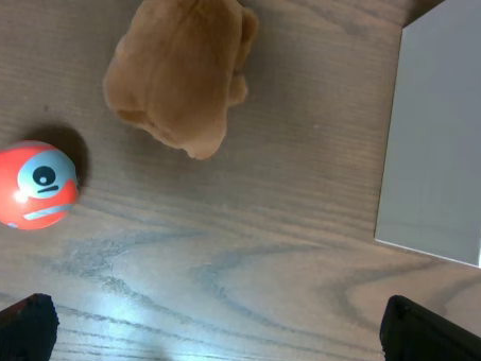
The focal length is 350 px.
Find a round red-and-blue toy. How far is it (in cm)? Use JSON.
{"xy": [28, 184], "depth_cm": 20.7}
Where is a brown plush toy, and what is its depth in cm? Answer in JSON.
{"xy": [174, 83], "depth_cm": 20.0}
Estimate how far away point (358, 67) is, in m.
0.293
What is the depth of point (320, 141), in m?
0.290
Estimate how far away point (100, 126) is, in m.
0.266
